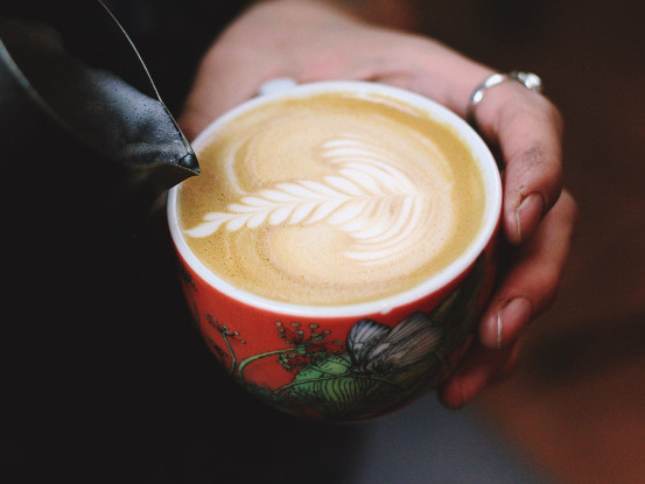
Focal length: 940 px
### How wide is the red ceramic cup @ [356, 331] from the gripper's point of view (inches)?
approx. 3.4 inches

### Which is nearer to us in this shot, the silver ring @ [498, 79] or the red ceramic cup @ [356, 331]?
the red ceramic cup

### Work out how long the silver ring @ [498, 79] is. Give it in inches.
approx. 0.9 inches

